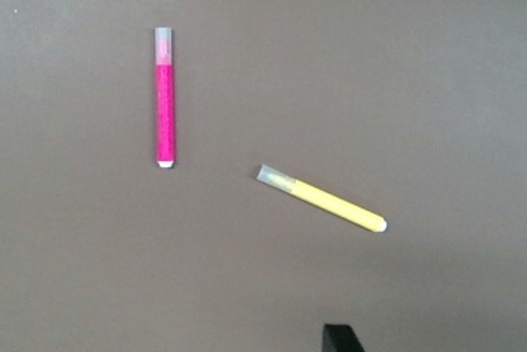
Question: Does a forward translation of 90 centimeters carry the gripper's fingertips past the point level with the magenta pen near (161, 34)? Yes or no?
Answer: Yes.

Question: In this image, should the gripper shift left or right to narrow the gap between itself and the magenta pen near (161, 34)?
Answer: left

Question: Along the horizontal axis of the image, is the yellow pen near (275, 179) left or right of the magenta pen near (161, 34)?
Answer: right

Question: In the camera frame, which vertical direction should the end effector take to move toward the magenta pen near (161, 34): up or down?
Answer: up

